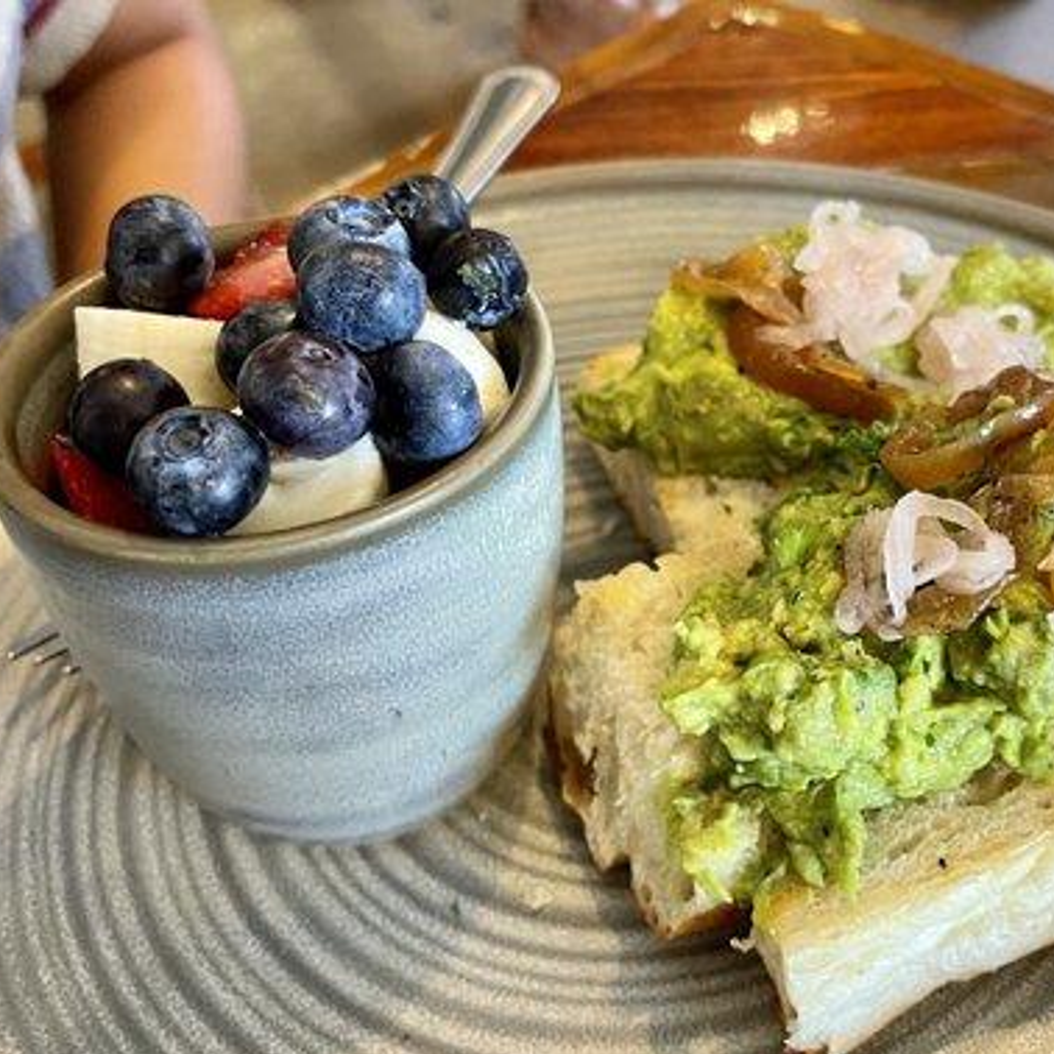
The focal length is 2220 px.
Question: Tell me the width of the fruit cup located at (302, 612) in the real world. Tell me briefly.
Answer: 80 mm

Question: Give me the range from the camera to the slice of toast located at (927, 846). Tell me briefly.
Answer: It's roughly 314 mm from the lens.

